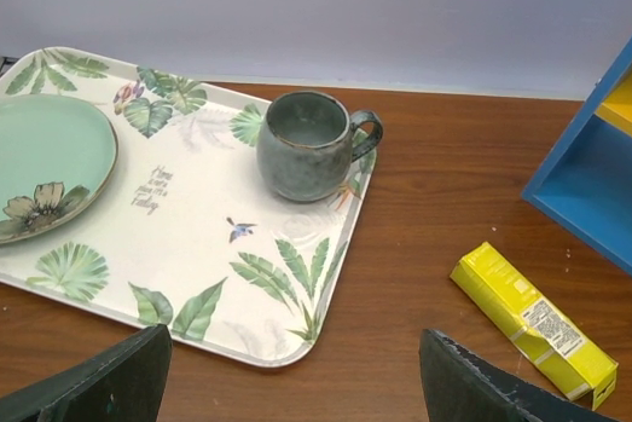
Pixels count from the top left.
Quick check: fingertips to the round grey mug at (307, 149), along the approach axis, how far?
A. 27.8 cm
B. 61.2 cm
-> A.
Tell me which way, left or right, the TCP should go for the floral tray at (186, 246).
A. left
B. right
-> A.
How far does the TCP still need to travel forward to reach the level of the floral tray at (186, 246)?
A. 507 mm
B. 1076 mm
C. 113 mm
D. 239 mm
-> D.
